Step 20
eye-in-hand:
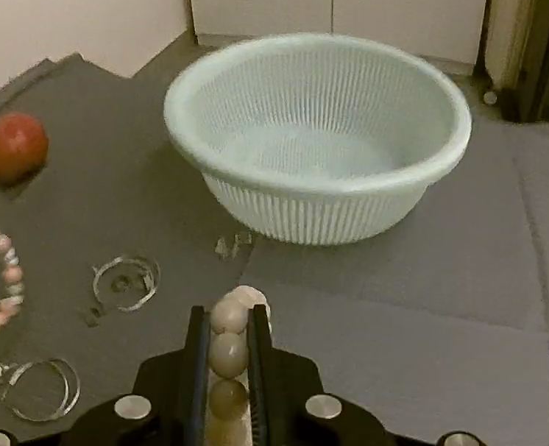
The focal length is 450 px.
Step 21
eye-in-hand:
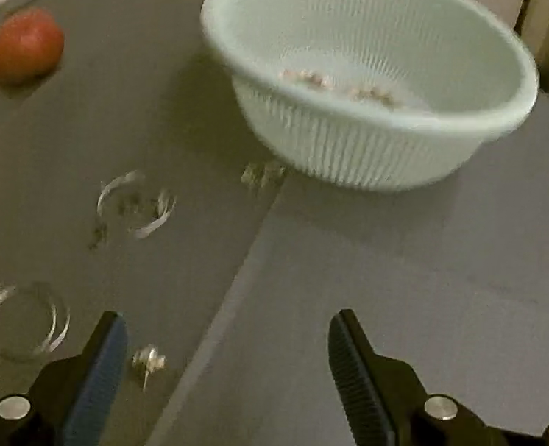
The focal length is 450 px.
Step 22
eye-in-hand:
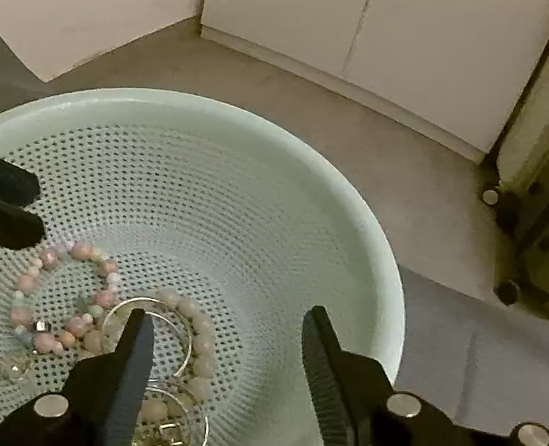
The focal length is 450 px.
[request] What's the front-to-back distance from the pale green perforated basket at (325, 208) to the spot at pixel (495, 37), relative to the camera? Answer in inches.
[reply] 32.5 in.
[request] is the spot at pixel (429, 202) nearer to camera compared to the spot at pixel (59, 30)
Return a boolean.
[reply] False
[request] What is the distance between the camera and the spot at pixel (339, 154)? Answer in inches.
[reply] 43.8 in.
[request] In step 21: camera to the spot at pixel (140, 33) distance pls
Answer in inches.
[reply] 14.1 in.
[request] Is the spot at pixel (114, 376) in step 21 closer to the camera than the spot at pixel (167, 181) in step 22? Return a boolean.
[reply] True
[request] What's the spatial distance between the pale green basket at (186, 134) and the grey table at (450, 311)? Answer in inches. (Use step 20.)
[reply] 7.4 in.
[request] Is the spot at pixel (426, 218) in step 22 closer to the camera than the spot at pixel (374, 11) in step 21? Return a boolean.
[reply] False
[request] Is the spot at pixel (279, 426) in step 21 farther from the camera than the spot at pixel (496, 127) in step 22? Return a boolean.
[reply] False
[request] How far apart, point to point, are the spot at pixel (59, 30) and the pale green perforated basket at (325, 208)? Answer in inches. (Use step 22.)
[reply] 37.7 in.
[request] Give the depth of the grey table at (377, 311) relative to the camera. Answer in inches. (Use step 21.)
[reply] 8.2 in.
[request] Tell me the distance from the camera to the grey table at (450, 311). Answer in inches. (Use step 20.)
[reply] 9.9 in.
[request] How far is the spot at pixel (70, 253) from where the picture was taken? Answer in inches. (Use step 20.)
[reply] 11.3 in.
